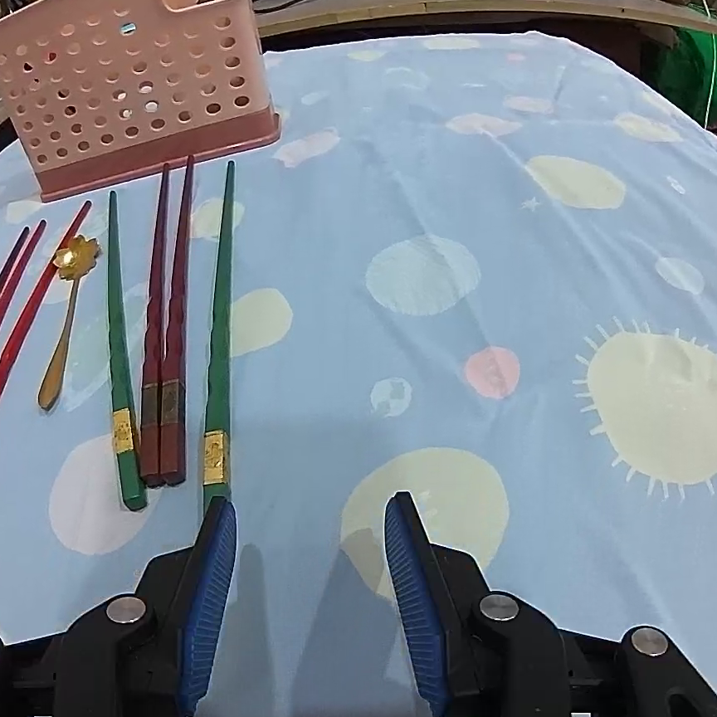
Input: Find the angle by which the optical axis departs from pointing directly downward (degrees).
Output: 42°
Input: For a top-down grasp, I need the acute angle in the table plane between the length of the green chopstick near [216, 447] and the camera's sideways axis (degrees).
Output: 81°
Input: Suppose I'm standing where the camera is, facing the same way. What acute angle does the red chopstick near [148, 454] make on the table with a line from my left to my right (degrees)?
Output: 76°
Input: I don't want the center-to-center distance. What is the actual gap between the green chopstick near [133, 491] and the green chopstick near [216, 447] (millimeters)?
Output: 21mm
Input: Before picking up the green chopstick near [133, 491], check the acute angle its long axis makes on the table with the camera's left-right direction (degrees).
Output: 68°
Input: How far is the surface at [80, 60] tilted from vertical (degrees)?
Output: 2°
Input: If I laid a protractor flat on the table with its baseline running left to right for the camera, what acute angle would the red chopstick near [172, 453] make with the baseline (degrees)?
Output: 79°
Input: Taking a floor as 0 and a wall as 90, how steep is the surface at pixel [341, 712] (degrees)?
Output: 0°
